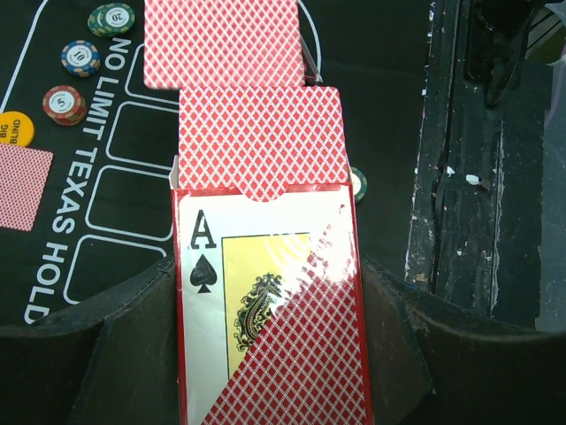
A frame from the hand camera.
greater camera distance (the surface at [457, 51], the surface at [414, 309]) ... the surface at [457, 51]
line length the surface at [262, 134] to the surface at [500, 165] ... 39.9 cm
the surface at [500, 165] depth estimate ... 41.6 cm
